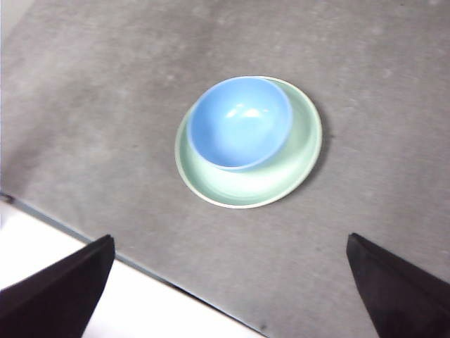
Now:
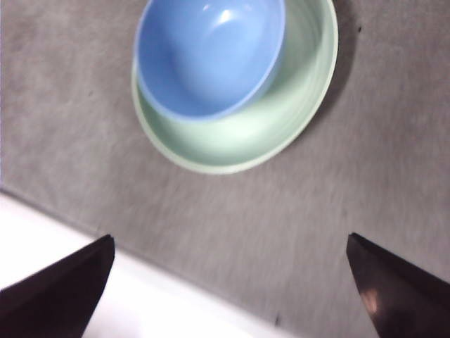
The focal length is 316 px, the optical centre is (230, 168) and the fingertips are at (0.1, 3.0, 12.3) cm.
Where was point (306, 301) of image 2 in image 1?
[287, 314]
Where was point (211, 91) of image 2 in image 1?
[232, 155]
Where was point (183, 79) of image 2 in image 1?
[214, 145]
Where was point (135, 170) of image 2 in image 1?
[161, 204]
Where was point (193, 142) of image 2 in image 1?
[211, 186]
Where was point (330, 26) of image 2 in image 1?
[316, 130]
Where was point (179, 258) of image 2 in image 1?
[186, 275]
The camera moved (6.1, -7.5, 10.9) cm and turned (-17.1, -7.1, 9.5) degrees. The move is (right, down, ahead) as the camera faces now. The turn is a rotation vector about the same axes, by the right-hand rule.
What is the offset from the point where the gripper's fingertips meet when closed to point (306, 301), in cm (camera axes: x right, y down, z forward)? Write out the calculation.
Same point in image 1: (287, 314)
Lens distortion: small
With the camera's turn undone = (287, 314) rotated by (17.1, 7.1, -9.5) degrees = (337, 200)
Disparity in y = 200 - 301 = -101 px
Pixels from centre = 200 - 168 = 32 px
Depth = (focal length * move down - pixels from centre * move ahead) / disparity = (316 * (-7.5) - 32 * 10.9) / (-101) = (-2370 - 348.8) / (-101) = -2718.8 / (-101) = 26.9 cm
Right of the camera = (x - centre x) * depth / focal length = (306 - 230) * 26.9 / 316 = 6.5 cm
Down from the camera = (y - centre y) * depth / focal length = (301 - 168) * 26.9 / 316 = 11.3 cm
From the fingertips = (right, down, depth) - fingertips = (6.5, 11.3, 26.9) - (0.1, 3.0, 12.3) = (6.4, 8.3, 14.6) cm
Between the fingers? no
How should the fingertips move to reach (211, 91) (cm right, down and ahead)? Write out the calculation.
Same point in image 1: (232, 155)
Lens distortion: small
With the camera's turn undone = (232, 155) rotated by (17.1, 7.1, -9.5) degrees = (262, 53)
Disparity in x = 262 - 211 = 51 px
Pixels from centre = 262 - 230 = 32 px
Depth = (focal length * move right - pixels from centre * move ahead) / disparity = (316 * 6.1 - 32 * 10.9) / 51 = (1927.6 - 348.8) / 51 = 1578.8 / 51 = 31.0 cm
Right of the camera = (x - centre x) * depth / focal length = (211 - 230) * 31.0 / 316 = -1.9 cm
Down from the camera = (y - centre y) * depth / focal length = (91 - 168) * 31.0 / 316 = -7.6 cm
From the fingertips = (right, down, depth) - fingertips = (-1.9, -7.6, 31.0) - (0.1, 3.0, 12.3) = (-2.0, -10.6, 18.7) cm
Between the fingers? no
